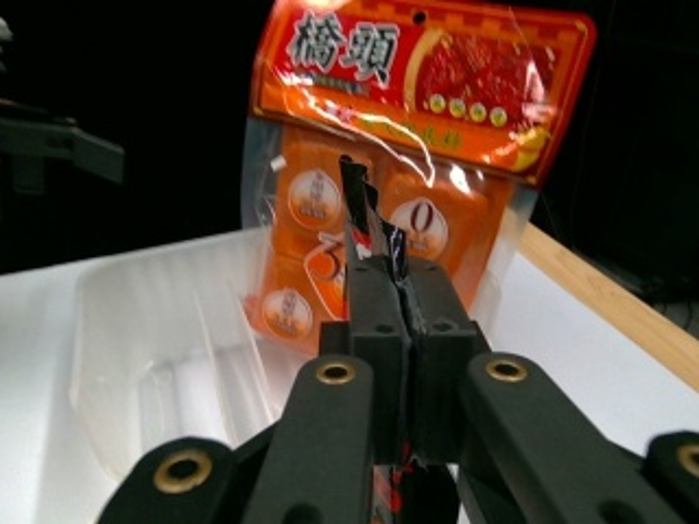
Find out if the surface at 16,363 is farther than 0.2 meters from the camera yes
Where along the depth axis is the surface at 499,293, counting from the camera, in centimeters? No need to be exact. 29 centimeters
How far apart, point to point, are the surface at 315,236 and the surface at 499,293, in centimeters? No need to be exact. 12 centimeters
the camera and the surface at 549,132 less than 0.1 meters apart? no
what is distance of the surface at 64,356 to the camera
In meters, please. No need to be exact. 0.36 meters
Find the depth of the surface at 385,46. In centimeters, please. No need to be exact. 27 centimeters
